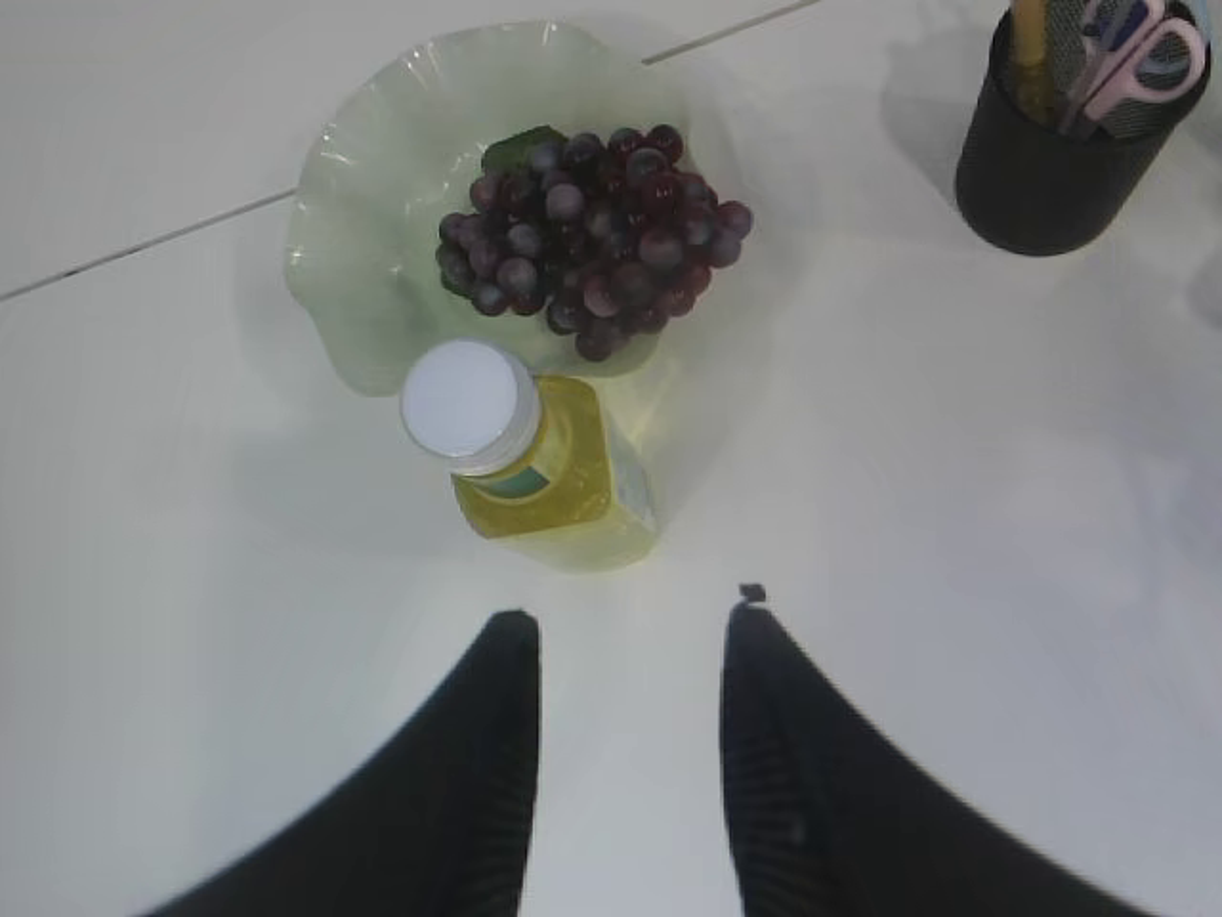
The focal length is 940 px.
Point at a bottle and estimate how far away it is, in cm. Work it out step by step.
Pixel: (548, 482)
Opposite edges: (459, 505), (600, 410)
Size in the image = √((600 − 459)² + (505 − 410)²) = 170 px
True size ≈ 6.3 cm
Depth = focal length × true size / size in the image = 940 × 6.3 / 170 = 34.8 cm
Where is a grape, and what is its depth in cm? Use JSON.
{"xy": [566, 201], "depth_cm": 43.7}
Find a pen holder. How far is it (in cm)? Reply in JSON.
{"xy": [1037, 191], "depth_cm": 41.6}
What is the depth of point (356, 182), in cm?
51.6
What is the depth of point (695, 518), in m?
0.466
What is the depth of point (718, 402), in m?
0.480
